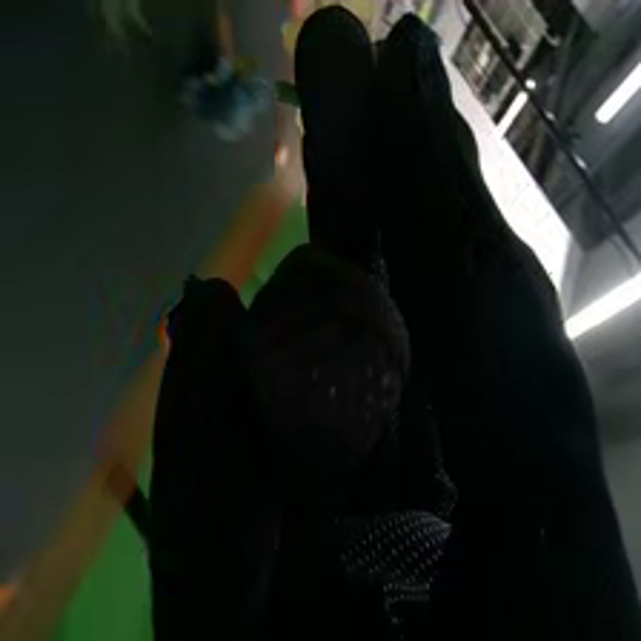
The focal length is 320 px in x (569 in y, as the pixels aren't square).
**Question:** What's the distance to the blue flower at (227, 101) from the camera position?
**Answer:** 18.4 cm

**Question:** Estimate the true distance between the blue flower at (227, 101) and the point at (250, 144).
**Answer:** 8.8 cm

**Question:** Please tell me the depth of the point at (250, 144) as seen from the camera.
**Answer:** 27.1 cm

